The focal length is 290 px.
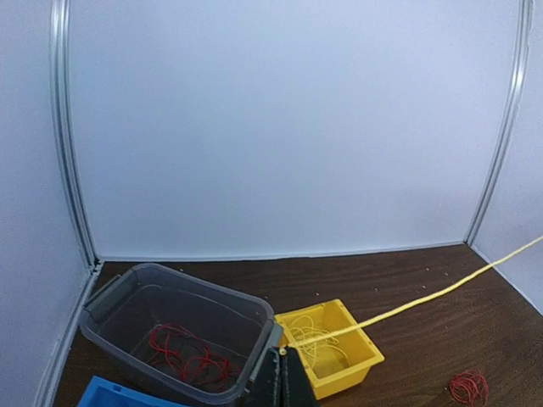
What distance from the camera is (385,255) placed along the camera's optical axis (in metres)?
0.75

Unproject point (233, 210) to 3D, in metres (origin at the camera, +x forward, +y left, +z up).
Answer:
(0.653, 0.104, 0.004)

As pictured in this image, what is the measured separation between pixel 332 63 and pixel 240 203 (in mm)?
374

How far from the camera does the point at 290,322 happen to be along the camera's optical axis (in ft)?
1.57

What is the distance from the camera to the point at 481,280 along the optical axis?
0.67 metres

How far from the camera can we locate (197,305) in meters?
0.42

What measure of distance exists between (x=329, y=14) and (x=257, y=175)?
1.270 feet

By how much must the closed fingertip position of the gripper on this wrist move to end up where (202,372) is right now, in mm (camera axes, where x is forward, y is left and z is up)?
(301, 123, -202)

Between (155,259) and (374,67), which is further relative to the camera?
(155,259)

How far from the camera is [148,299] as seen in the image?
1.431 ft

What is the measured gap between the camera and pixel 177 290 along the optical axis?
1.390 ft

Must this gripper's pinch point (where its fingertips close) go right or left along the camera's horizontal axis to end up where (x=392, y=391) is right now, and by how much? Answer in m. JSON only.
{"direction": "right", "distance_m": 0.186}

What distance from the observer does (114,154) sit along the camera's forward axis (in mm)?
534

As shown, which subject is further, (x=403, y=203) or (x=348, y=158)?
(x=403, y=203)

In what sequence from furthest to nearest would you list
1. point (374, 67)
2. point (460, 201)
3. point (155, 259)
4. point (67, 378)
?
point (460, 201) → point (155, 259) → point (374, 67) → point (67, 378)

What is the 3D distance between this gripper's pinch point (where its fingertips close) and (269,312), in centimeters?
28.8

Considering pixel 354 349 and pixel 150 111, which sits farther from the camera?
pixel 150 111

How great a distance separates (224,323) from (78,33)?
0.62m

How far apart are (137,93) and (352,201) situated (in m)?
0.56

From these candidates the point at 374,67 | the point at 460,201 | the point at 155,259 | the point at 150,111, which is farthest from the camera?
the point at 460,201

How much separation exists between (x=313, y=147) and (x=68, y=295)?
25.53 inches

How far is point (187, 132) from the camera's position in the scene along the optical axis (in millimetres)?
552

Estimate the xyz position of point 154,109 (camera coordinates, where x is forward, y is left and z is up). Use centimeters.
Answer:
(51.5, 25.0, 20.7)

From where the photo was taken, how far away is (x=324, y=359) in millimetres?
442

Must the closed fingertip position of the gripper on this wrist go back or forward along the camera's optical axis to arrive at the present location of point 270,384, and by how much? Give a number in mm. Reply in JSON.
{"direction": "back", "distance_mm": 25}

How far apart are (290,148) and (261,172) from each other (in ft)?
0.27

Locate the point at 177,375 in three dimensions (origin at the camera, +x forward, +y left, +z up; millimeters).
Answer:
(381, 159, -256)
